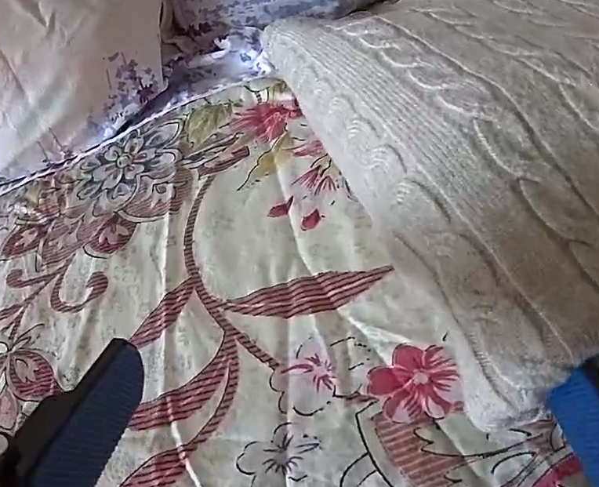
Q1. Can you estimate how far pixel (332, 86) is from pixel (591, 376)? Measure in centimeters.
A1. ~13 cm

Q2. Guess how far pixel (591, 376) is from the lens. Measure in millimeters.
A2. Its depth is about 89 mm.

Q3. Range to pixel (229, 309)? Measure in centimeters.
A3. Depth: 18 cm.

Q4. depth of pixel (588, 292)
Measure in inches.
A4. Its depth is about 4 in.

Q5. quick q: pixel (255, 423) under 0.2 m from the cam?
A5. Yes

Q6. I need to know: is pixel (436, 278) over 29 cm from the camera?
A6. No

